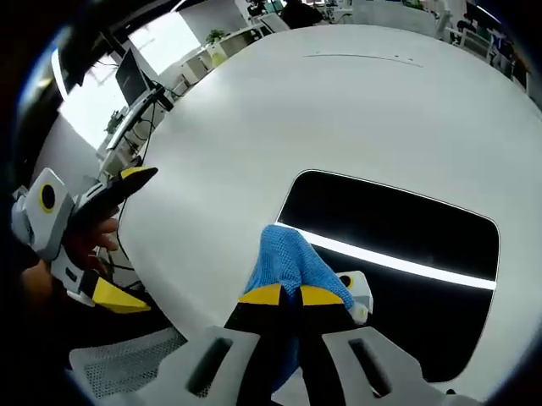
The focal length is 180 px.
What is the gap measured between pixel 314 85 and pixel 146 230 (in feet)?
1.243

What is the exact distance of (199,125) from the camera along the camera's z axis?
0.313m

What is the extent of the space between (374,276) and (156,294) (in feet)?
0.868

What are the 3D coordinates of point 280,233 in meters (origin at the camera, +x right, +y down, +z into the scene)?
(0.000, 0.021, 0.136)

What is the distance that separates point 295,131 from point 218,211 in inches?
5.39

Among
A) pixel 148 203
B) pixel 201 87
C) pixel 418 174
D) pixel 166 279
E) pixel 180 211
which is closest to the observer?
pixel 418 174

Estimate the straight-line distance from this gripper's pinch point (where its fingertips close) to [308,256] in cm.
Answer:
2.0

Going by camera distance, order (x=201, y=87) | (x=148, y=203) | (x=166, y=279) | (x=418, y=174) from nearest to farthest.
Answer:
(x=418, y=174)
(x=166, y=279)
(x=148, y=203)
(x=201, y=87)

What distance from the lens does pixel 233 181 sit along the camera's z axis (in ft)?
0.688

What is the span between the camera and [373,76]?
222 millimetres

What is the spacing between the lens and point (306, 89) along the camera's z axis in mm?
250

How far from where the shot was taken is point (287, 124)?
0.222 meters

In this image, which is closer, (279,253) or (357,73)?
(279,253)

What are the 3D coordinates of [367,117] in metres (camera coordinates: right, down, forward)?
(0.111, -0.114, 0.187)

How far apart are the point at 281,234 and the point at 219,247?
81mm

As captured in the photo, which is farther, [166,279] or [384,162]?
[166,279]

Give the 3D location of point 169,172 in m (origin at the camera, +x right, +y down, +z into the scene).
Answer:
(-0.204, -0.063, 0.280)

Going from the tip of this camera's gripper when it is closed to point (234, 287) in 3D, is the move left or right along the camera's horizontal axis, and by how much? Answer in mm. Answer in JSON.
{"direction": "left", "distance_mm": 56}

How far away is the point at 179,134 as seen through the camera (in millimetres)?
339

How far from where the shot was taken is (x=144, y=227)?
24.8 centimetres

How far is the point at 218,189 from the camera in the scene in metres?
0.213

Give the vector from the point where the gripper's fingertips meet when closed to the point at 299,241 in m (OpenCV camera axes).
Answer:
(0.003, -0.028, 0.007)

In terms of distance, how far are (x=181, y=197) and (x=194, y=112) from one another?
0.261 metres

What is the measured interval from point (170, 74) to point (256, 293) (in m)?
4.916

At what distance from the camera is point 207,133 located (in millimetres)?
286

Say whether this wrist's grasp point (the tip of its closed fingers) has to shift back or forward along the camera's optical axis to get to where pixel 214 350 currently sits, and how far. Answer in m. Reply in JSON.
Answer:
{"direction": "back", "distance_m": 0.082}

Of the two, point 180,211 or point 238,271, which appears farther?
point 180,211
